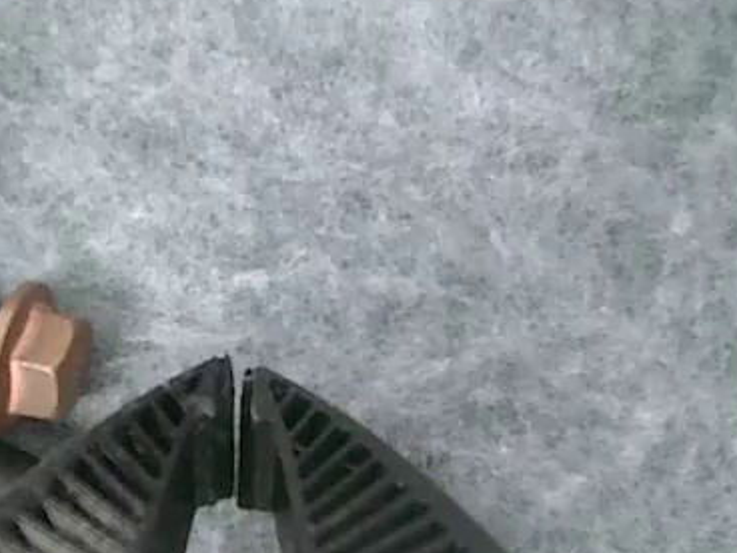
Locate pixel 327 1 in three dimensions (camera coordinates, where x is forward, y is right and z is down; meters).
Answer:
(0.133, -0.006, -0.041)

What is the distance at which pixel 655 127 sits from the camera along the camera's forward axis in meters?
0.136

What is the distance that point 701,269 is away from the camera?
13.6 centimetres

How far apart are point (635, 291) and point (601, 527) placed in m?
0.034

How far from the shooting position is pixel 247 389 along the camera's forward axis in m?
0.121

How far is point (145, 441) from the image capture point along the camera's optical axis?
4.24 inches

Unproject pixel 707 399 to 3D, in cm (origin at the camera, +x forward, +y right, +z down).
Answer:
(13.5, 4.9, 1.8)

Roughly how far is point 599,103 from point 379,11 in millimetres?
35

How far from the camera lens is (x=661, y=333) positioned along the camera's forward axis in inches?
5.31

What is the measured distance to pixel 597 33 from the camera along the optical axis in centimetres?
13.6

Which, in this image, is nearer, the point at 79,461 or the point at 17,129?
the point at 79,461

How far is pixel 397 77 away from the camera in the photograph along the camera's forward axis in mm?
134

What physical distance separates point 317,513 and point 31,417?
49 mm

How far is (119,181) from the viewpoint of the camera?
0.129m

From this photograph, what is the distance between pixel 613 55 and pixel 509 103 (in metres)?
0.017

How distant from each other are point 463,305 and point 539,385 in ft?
0.052

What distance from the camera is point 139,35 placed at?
130 millimetres

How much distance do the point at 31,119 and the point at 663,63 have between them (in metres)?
0.094

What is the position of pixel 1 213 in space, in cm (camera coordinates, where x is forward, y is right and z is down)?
(12.7, -5.3, -0.9)

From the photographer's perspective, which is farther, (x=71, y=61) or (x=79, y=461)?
(x=71, y=61)

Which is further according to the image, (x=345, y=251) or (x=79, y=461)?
(x=345, y=251)
